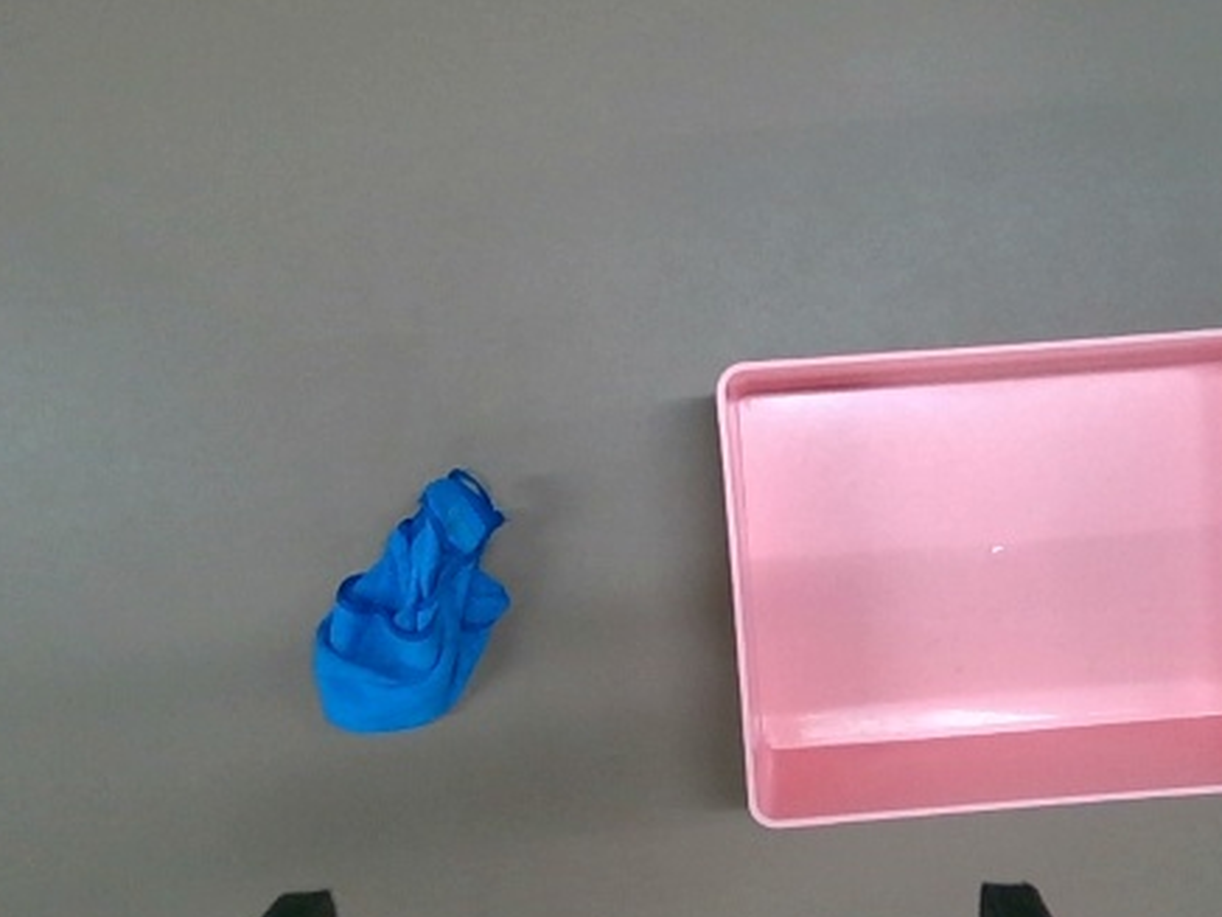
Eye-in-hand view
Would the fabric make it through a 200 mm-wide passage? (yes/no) yes
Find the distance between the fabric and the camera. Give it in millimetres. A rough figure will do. 621 mm
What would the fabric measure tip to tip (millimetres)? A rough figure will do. 160 mm
